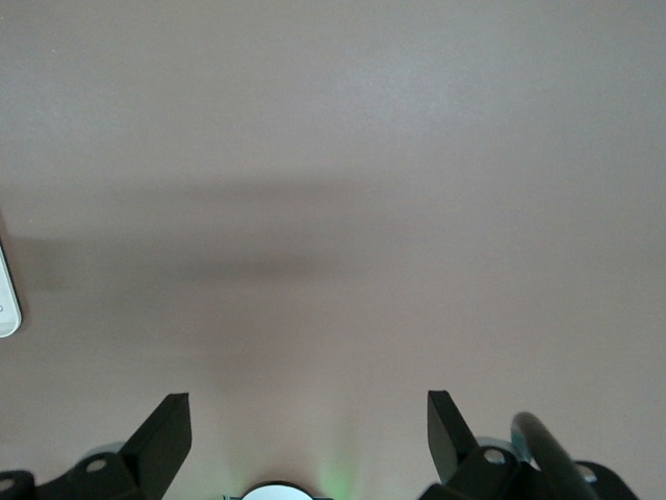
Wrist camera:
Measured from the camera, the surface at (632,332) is 58 cm away.
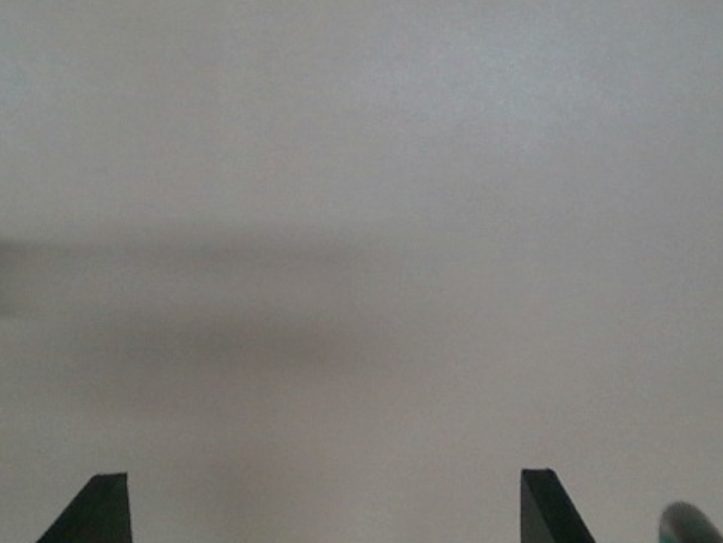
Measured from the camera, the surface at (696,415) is 65 cm away.
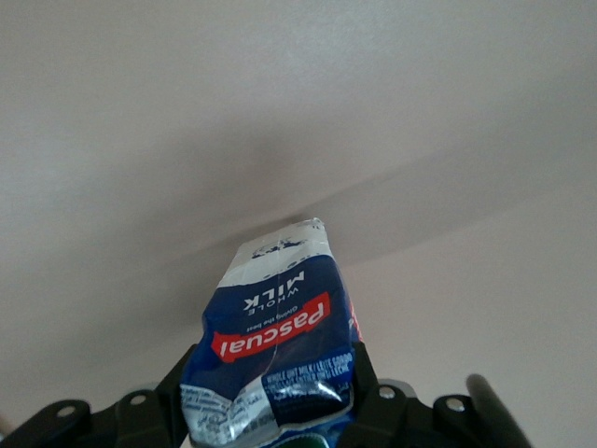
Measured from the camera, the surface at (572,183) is 36 cm away.
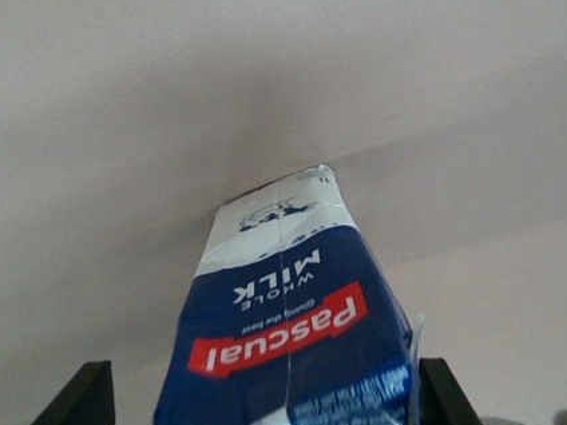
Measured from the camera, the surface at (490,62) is 29 cm away.
